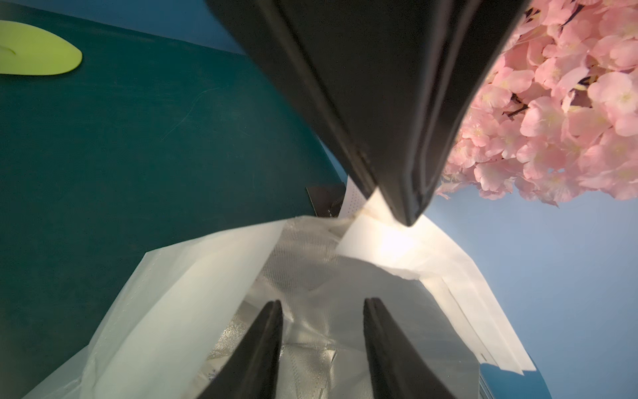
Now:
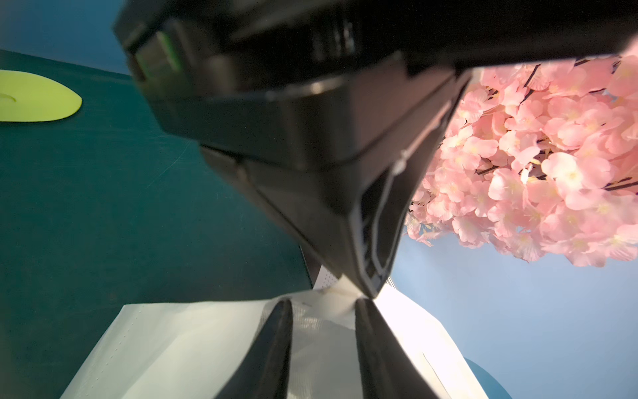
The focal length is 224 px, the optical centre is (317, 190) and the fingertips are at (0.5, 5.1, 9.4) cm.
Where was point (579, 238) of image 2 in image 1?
[626, 167]
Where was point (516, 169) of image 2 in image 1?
[557, 96]
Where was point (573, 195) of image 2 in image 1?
[625, 119]
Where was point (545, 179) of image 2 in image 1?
[590, 107]
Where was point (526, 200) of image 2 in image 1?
[566, 131]
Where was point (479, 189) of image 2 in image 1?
[509, 129]
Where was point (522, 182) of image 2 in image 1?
[563, 111]
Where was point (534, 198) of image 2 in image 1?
[575, 130]
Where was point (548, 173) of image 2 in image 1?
[595, 98]
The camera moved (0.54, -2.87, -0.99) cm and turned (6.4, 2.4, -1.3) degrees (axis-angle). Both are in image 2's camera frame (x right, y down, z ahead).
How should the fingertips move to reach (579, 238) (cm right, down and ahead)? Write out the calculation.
Match in image 1: (626, 167)
Lens distortion: small, but non-square pixels can throw off triangulation
Depth ≈ 19.2 cm
Right of the camera ≈ 22.5 cm
Down from the camera ≈ 3.9 cm
From the fingertips = (right, down, depth) − fingertips = (22.5, 3.9, 19.2) − (0.5, 5.1, 9.4) = (22.0, -1.2, 9.8) cm
Between the fingers? no
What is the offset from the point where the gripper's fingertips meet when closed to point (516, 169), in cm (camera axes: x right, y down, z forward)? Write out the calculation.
Match in image 1: (557, 96)
Lens distortion: small, but non-square pixels can throw off triangulation
Depth ≈ 22.1 cm
Right of the camera ≈ 19.7 cm
Down from the camera ≈ -1.9 cm
From the fingertips = (right, down, depth) − fingertips = (19.7, -1.9, 22.1) − (0.5, 5.1, 9.4) = (19.2, -7.0, 12.7) cm
Between the fingers? no
